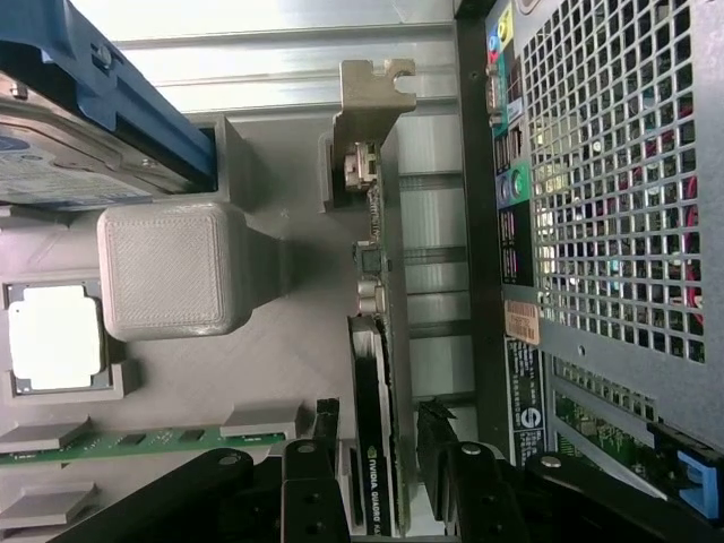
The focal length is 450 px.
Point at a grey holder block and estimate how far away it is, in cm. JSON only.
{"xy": [269, 417], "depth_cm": 21.8}
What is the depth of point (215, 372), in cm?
23.2
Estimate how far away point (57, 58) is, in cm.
8.6
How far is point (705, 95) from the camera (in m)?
0.093
